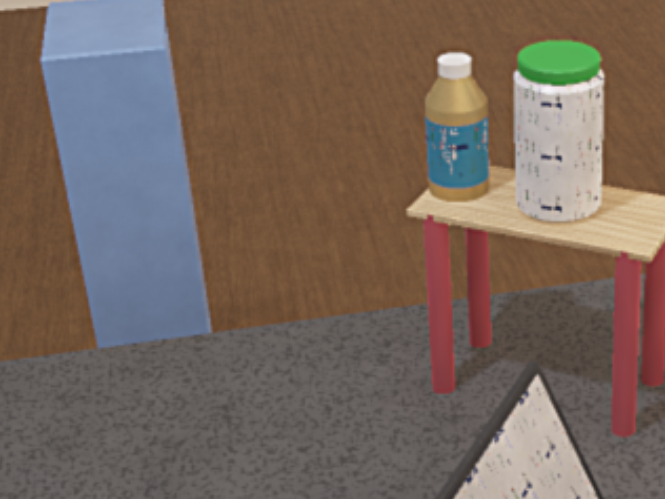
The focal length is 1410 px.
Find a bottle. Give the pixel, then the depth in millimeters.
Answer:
(457, 133), 1319 millimeters

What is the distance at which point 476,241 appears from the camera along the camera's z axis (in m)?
1.444

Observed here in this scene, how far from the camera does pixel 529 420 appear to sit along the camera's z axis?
1102 millimetres

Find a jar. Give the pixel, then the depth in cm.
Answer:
(558,131), 125.1 cm

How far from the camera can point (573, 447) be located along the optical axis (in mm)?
1147

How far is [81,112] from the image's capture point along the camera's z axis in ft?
6.712

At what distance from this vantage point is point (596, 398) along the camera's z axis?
1.408 metres
